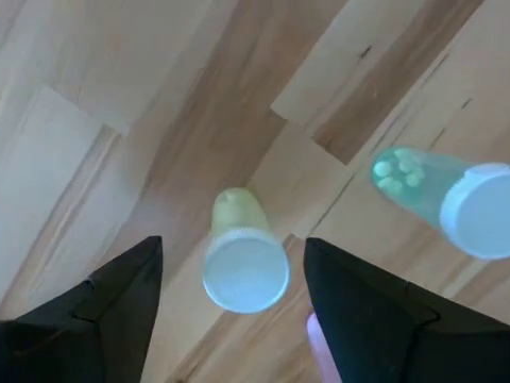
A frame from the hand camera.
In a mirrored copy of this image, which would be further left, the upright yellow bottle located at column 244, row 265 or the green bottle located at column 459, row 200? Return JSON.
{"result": "the green bottle"}
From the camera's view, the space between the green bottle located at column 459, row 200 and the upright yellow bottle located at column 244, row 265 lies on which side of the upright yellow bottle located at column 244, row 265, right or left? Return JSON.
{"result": "right"}
